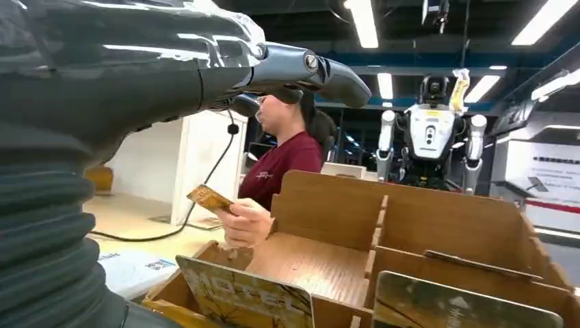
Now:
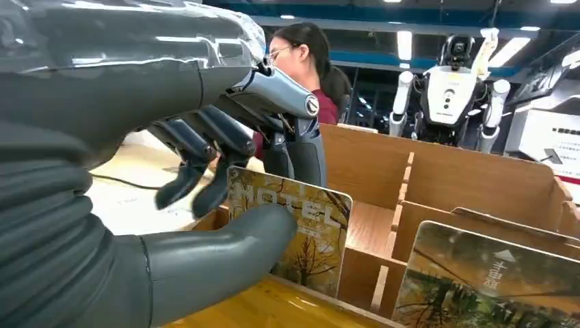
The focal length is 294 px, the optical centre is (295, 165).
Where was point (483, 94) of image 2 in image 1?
[462, 128]
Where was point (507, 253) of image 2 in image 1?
[460, 300]
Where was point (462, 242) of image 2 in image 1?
[419, 291]
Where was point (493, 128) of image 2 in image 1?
[476, 161]
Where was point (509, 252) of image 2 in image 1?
[462, 299]
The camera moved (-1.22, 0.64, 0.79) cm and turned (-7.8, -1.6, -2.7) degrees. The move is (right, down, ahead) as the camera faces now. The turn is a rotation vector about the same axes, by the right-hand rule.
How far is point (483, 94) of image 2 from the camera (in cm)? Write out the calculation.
Same point in image 1: (462, 128)
Lens distortion: small
Without the rotation = (462, 128) rotated by (7.8, 1.6, 2.7) degrees = (480, 94)
Disparity in x = 480 − 483 = -3 px, too small to triangulate
Estimated depth ≈ 183.0 cm
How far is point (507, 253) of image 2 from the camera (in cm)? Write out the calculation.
Same point in image 1: (460, 300)
Lens distortion: small
Without the rotation = (460, 300) rotated by (7.8, 1.6, 2.7) degrees = (456, 263)
Disparity in x = 456 − 507 = -51 px
Pixels from centre = 456 − 295 = 161 px
Depth = (focal length × move right − pixels from centre × move ahead) ÷ disparity = (294 × (-1.22) − 161 × 0.79) ÷ (-51) = (-358.68 − 127.19) ÷ (-51) = -485.87 ÷ (-51) = 9.5 cm
